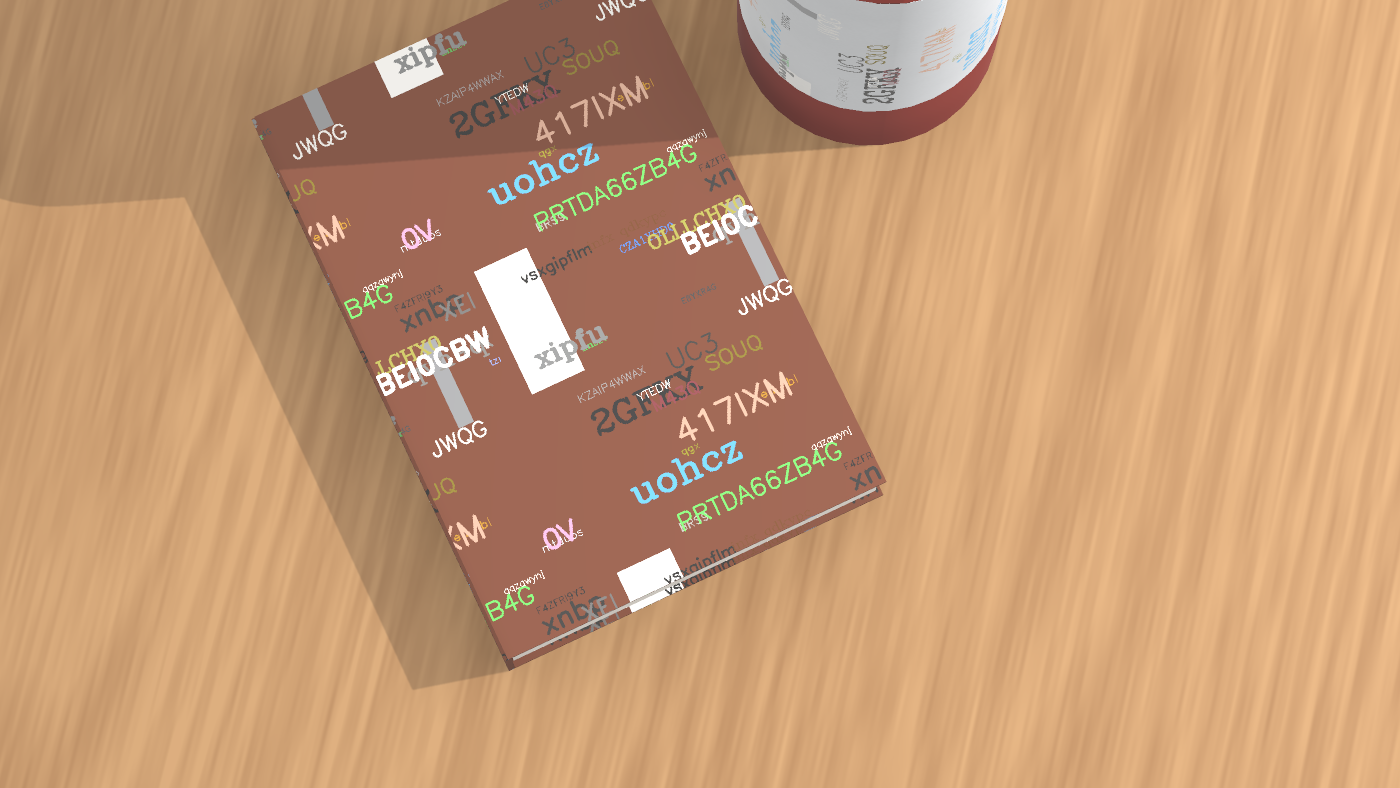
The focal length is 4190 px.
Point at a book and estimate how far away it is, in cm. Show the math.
Position in the image: (568, 313)
Edges: (442, 31), (699, 580)
Size in the image = sqrt((699 - 442)^2 + (580 - 31)^2) = 606 px
Real size: about 17.2 cm
Distance from the camera = focal length * real size / size in the image = 4190 * 17.2 / 606 = 118.9 cm
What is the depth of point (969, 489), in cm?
119.1
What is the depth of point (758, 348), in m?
1.174
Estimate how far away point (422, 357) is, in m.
1.174
